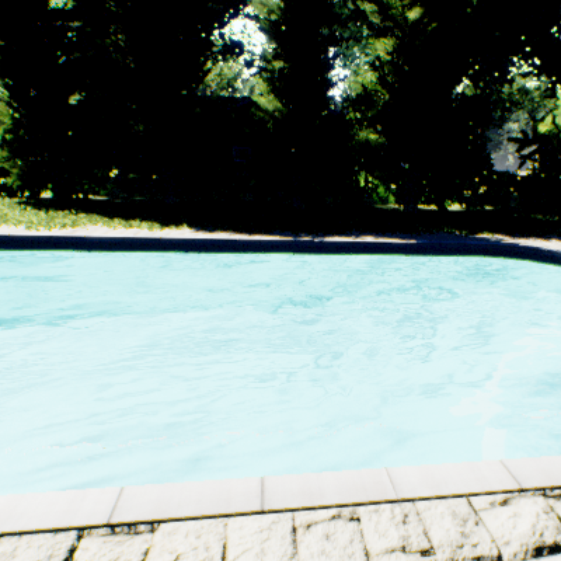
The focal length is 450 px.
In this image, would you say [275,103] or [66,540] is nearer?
[66,540]

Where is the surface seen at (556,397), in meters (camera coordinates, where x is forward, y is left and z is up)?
(7.21, -4.93, -2.08)

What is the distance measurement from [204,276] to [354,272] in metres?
4.06

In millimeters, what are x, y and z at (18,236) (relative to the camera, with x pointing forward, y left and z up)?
(12053, 6139, 912)

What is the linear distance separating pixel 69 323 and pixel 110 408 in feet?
15.2

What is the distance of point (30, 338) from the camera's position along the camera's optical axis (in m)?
12.7

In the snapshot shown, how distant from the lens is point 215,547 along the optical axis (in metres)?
2.30

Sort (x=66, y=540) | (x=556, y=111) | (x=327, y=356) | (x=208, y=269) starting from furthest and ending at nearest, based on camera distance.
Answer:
(x=556, y=111)
(x=208, y=269)
(x=327, y=356)
(x=66, y=540)

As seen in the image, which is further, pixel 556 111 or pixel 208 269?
pixel 556 111

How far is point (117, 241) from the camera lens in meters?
12.2

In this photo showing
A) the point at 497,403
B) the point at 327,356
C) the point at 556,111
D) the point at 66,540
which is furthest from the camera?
the point at 556,111

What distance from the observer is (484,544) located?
7.15 ft

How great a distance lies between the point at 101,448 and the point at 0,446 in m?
1.71

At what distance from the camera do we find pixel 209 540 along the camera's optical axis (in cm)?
235

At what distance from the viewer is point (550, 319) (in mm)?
11653

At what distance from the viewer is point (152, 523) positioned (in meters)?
2.50

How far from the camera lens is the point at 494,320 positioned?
12.1m

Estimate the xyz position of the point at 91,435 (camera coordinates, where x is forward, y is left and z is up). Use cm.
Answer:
(791, 318, -271)

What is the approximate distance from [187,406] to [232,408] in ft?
2.94

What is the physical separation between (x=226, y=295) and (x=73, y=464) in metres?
6.25

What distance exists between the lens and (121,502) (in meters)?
2.62

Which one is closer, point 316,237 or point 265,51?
point 316,237

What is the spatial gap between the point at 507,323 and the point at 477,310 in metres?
1.15
